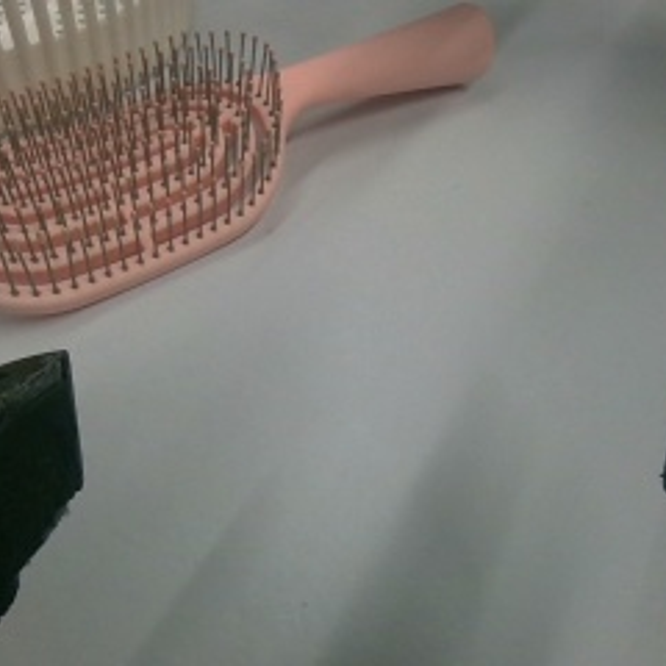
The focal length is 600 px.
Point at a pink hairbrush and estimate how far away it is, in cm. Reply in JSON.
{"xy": [51, 190], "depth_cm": 17.1}
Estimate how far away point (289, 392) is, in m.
0.160
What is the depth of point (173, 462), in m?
0.145
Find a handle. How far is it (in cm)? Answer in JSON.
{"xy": [431, 54], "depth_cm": 22.9}
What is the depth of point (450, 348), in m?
0.176
